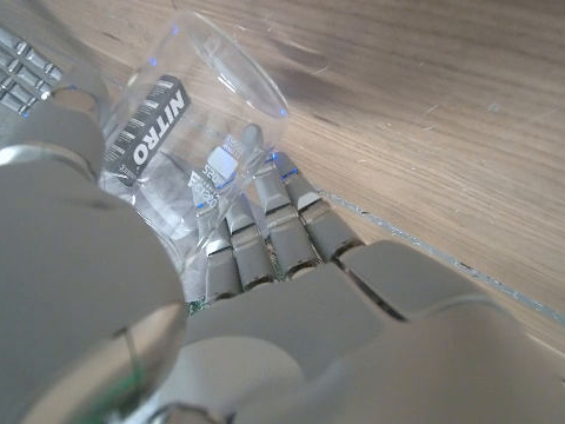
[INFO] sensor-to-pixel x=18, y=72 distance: 32.0 cm.
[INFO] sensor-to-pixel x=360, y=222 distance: 35.8 cm.
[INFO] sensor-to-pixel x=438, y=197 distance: 22.4 cm.
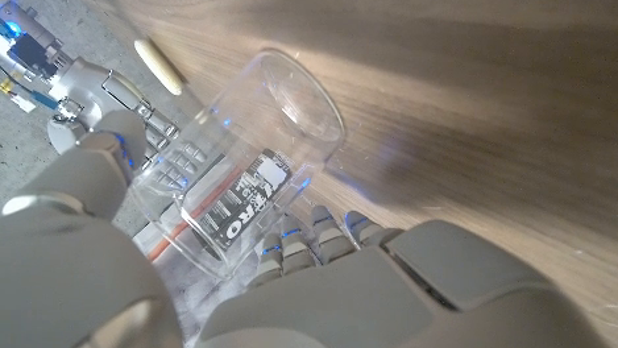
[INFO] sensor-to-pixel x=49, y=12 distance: 68.9 cm.
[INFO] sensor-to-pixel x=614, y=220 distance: 8.4 cm.
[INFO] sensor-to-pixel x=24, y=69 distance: 30.8 cm.
